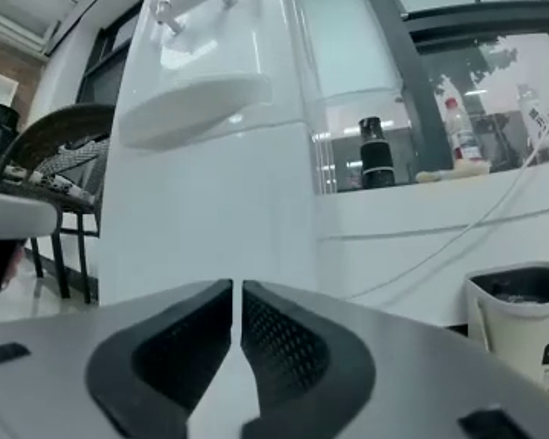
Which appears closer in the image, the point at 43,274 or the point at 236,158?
the point at 236,158

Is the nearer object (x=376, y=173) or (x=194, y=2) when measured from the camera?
(x=194, y=2)

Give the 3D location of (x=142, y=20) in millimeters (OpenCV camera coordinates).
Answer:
(-247, -373, 291)

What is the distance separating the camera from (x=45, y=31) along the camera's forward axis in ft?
4.805

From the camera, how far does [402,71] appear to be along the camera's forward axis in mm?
680

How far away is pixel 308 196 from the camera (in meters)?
0.192

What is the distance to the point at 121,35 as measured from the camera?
5.282 feet

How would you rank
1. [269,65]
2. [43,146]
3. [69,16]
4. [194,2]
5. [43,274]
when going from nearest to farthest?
[269,65], [194,2], [43,146], [43,274], [69,16]

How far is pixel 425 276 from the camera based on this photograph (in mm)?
407

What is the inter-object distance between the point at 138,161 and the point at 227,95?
0.496ft

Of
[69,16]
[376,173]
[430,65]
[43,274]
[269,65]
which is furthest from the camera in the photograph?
[69,16]

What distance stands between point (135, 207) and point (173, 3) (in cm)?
38.5

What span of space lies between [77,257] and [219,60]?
3.560ft

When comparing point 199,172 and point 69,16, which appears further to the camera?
point 69,16

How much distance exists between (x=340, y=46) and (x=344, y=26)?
0.120 metres

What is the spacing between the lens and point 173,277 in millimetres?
233

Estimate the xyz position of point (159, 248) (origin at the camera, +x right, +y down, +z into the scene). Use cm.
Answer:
(-12.6, 3.6, 24.1)

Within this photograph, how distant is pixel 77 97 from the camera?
155.0cm

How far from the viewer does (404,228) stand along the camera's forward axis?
0.427 metres

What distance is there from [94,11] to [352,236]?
3149mm

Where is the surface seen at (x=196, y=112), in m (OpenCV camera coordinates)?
(-0.078, -0.107, 0.206)

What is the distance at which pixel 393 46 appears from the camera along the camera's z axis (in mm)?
686

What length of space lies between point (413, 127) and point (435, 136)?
0.096 metres
